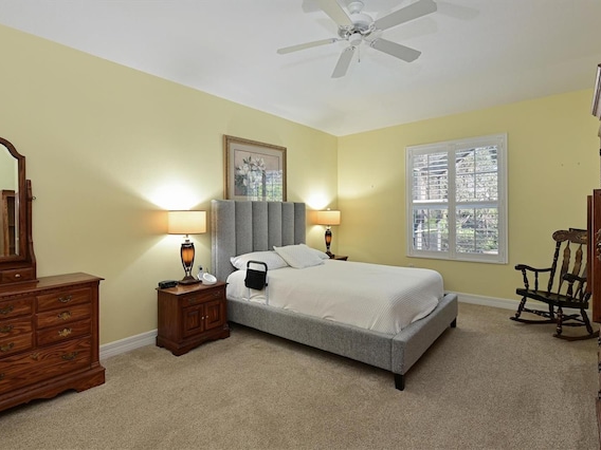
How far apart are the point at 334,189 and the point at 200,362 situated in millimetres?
3901

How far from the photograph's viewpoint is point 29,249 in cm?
256

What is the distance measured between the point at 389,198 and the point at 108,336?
425 cm

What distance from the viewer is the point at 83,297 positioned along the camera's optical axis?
2.54 metres

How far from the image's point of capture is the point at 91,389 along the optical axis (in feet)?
8.26

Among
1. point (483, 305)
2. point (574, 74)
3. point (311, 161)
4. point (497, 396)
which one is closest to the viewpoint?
point (497, 396)

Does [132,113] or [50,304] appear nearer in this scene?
[50,304]

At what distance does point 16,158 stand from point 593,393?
15.1ft

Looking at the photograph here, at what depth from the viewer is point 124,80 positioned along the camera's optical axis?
3.24 m

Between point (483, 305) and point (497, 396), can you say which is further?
point (483, 305)

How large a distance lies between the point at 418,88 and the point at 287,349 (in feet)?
10.9

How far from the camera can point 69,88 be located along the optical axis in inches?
114

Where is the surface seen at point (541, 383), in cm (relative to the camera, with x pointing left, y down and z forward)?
(-183, 121, 244)

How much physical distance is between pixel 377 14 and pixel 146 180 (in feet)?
8.63

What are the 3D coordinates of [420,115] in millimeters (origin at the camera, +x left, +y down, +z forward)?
(-1791, -1628, 4839)

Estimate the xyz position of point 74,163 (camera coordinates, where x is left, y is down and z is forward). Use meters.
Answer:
(1.98, -0.54, 2.94)

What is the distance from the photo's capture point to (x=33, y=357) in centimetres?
230

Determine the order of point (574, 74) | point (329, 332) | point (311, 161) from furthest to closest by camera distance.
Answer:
point (311, 161), point (574, 74), point (329, 332)

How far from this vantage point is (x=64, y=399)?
239 centimetres

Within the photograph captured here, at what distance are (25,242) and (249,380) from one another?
2.01 meters

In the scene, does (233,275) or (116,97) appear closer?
(116,97)

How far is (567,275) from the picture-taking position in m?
3.36

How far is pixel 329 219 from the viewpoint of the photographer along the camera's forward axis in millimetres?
5437
